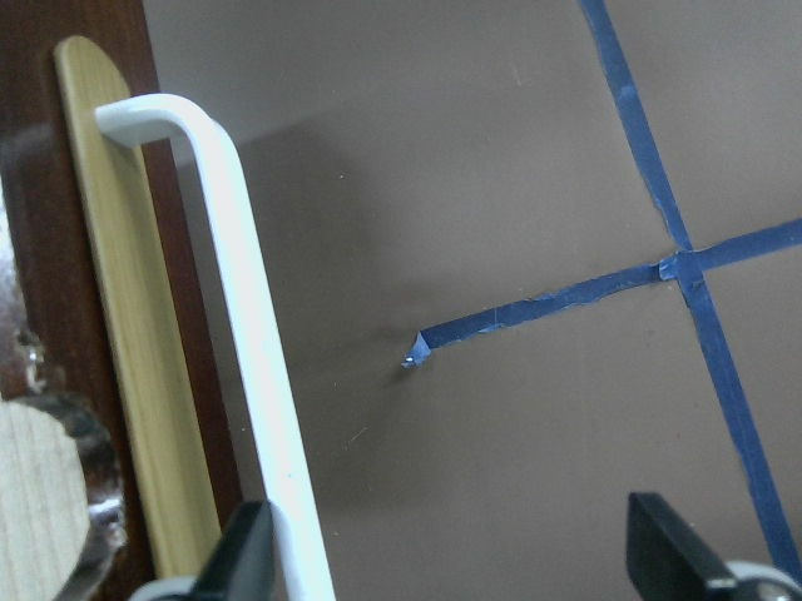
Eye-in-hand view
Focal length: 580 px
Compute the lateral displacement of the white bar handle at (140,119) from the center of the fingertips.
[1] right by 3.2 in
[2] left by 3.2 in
2

